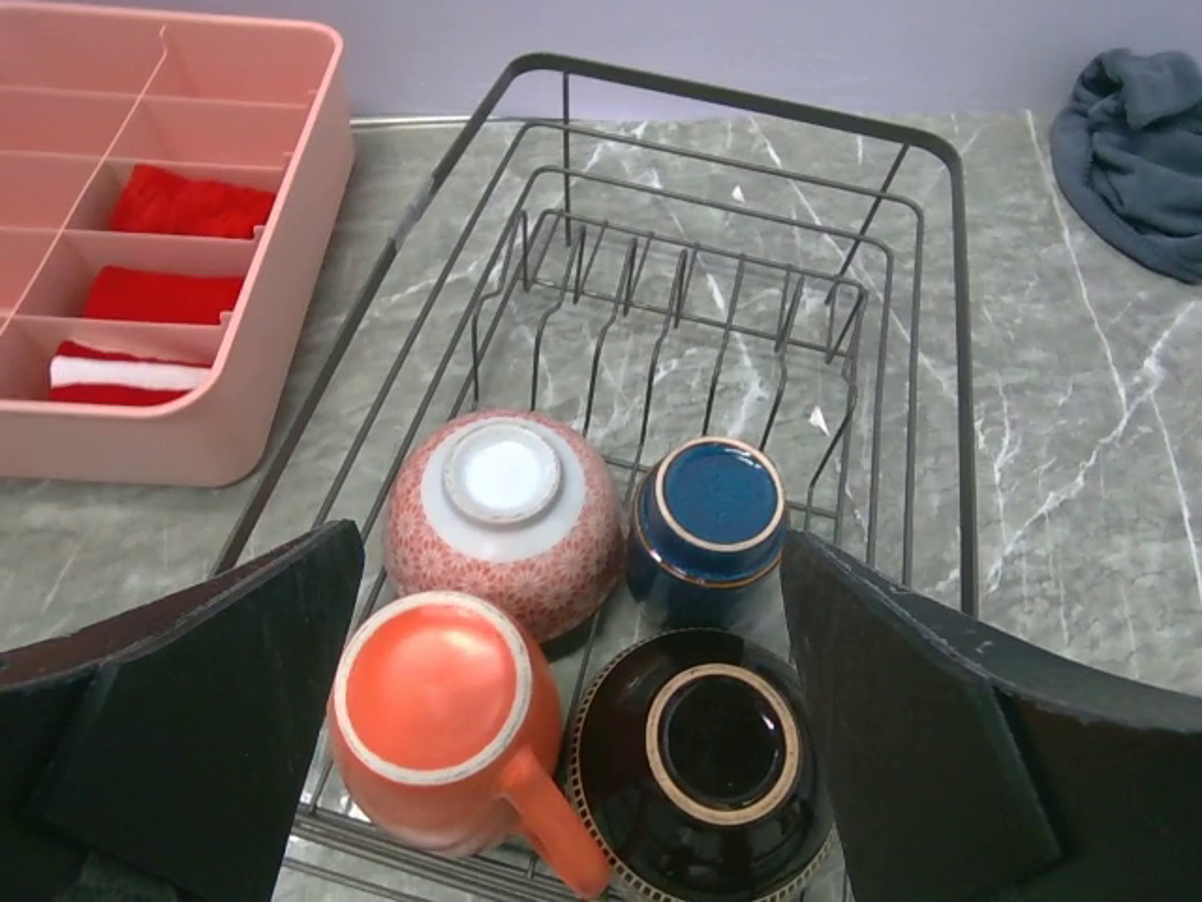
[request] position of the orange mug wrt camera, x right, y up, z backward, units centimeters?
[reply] -4.5, -7.1, -21.3
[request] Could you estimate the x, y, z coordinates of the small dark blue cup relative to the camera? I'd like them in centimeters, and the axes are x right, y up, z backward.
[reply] 4.1, -2.3, -27.7
